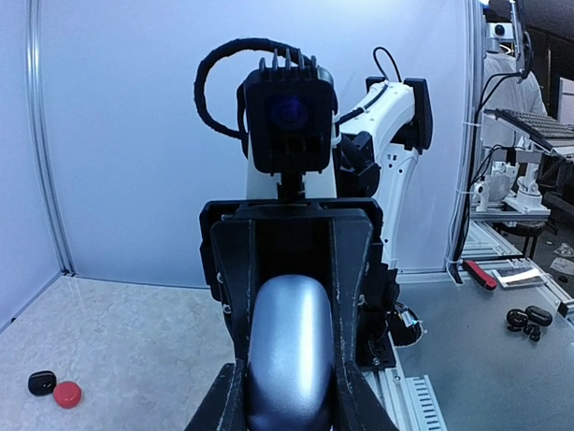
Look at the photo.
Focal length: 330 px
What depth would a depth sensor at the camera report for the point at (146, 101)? 25.4 inches
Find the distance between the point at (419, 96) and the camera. 16.3 inches
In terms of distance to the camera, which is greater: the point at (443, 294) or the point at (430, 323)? the point at (443, 294)
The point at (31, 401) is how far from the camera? 14.1 inches
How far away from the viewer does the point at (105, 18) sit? 22.6 inches
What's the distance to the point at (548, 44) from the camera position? 123.0 inches
